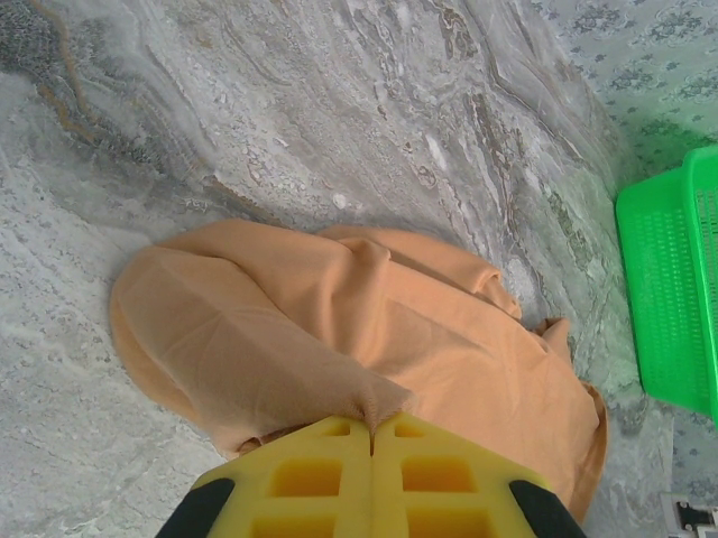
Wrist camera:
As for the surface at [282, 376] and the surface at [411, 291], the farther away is the surface at [411, 291].
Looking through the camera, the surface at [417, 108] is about 351 mm away.
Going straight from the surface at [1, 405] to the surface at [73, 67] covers 150 mm.
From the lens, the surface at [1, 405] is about 176 mm away.
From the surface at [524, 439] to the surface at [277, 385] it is 339 mm.
